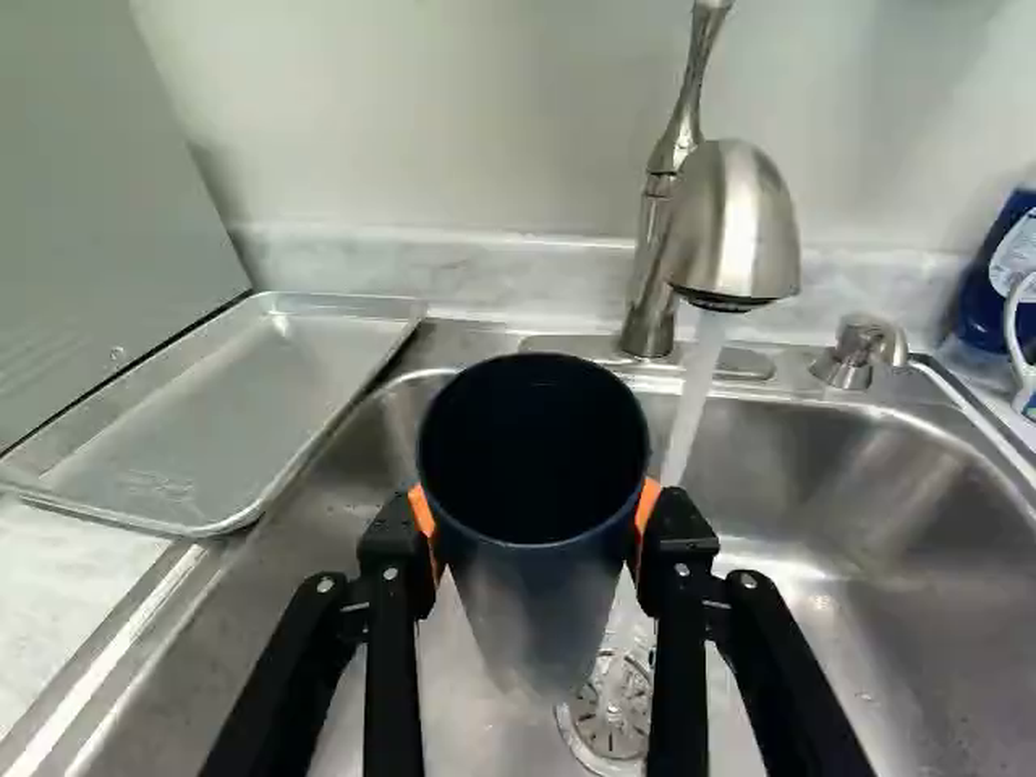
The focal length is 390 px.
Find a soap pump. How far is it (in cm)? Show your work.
Position in the image: (861, 348)
Opposite edges: (841, 389), (887, 321)
Apparent size = √((887 - 841)² + (389 - 321)²) = 82 px
True size ≈ 7.1 cm
Depth = focal length × true size / apparent size = 390 × 7.1 / 82 = 33.8 cm
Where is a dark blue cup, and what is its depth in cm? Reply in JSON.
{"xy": [541, 583], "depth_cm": 11.0}
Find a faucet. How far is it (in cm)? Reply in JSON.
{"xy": [737, 227], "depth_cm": 14.3}
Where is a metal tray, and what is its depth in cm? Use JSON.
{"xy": [217, 413], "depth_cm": 35.2}
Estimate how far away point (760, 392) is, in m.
0.368
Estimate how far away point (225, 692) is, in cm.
23.5
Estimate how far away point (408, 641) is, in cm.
10.4
